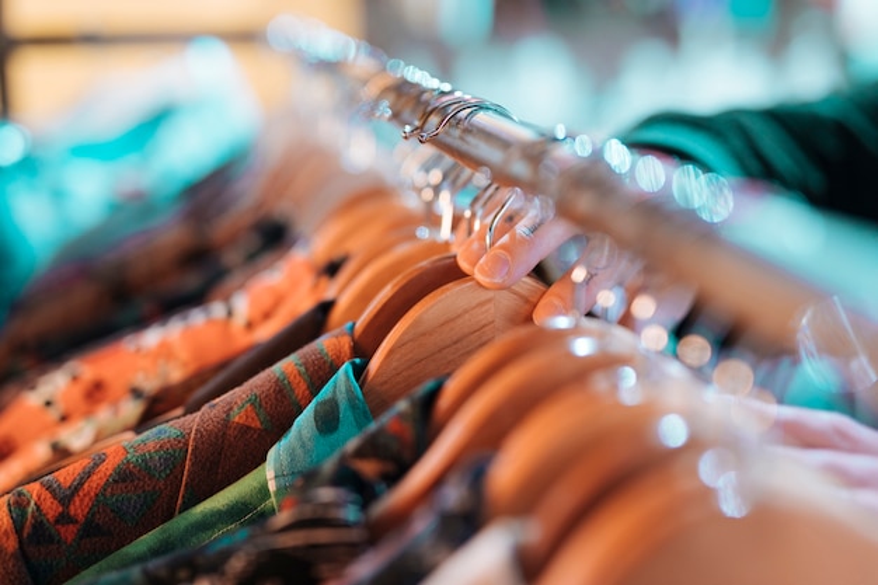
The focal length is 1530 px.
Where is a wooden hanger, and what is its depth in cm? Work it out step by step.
Pixel: (491, 418)
Edges: (370, 514), (623, 345)
Size in pixels = sqrt((623 - 370)**2 + (514 - 345)**2) = 304 px
Physical size ~ 15.3 cm
Depth = focal length * physical size / size in pixels = 1530 * 15.3 / 304 = 77.0 cm
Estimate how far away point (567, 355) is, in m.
0.776
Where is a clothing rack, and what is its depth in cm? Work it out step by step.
Pixel: (574, 187)
Edges: (292, 27), (801, 317)
Size in pixels = sqrt((801 - 292)**2 + (317 - 27)**2) = 586 px
Physical size ~ 30.2 cm
Depth = focal length * physical size / size in pixels = 1530 * 30.2 / 586 = 78.8 cm
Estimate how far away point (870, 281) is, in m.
0.662
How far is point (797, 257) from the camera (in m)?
0.678
